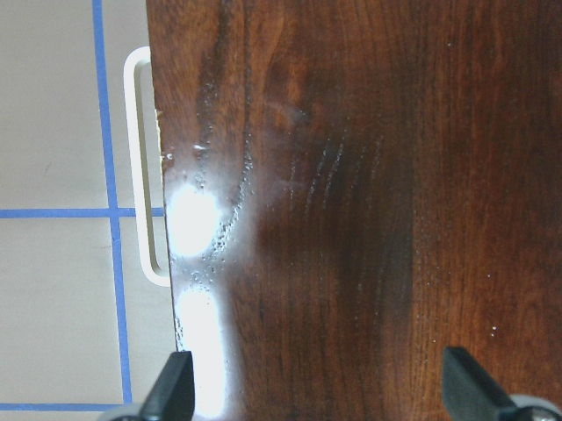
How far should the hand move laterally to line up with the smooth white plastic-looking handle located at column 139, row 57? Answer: left 4.3 inches
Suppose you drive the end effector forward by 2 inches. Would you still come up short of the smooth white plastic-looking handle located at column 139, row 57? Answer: yes
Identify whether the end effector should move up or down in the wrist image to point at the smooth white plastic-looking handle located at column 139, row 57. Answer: up
